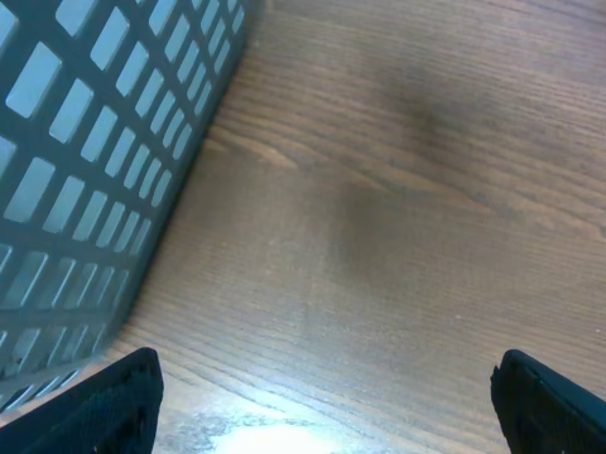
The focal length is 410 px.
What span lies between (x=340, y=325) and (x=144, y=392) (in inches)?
8.89

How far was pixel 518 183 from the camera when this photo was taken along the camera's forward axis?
0.315 metres

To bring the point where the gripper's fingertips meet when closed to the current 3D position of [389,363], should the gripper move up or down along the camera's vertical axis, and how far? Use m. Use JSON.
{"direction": "down", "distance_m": 0.066}

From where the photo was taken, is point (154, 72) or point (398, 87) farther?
point (398, 87)

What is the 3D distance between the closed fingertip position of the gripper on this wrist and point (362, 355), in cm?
21.5

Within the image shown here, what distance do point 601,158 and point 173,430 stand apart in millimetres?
389

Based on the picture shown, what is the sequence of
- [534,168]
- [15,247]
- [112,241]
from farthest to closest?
[534,168] → [112,241] → [15,247]

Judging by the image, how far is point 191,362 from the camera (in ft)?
1.012

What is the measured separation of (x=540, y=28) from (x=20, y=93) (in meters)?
0.387

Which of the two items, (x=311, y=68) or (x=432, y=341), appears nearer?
(x=432, y=341)

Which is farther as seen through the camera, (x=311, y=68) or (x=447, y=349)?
(x=311, y=68)

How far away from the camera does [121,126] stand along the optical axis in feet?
0.695

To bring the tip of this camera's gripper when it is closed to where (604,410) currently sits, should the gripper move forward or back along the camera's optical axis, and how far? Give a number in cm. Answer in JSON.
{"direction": "back", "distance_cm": 3.3}

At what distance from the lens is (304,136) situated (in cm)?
34.2

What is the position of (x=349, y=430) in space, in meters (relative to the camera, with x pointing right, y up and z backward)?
(0.033, -0.144, -0.287)

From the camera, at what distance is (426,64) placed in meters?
0.347

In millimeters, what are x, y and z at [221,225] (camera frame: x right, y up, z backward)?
(-64, 1, -331)

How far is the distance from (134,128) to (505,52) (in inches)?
12.07

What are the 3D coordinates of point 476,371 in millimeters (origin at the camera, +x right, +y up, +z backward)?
(125, -104, -287)

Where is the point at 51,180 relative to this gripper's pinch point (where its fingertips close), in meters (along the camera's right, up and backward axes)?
(-0.109, 0.053, -0.081)

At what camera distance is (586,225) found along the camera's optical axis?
303 millimetres

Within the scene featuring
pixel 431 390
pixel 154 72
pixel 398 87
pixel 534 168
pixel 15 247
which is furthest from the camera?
pixel 398 87

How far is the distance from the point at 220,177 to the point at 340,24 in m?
0.174

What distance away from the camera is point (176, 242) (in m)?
0.331

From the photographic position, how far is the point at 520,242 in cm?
30.4

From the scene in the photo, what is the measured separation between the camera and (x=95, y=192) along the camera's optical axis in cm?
21.0

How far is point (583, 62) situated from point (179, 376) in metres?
0.416
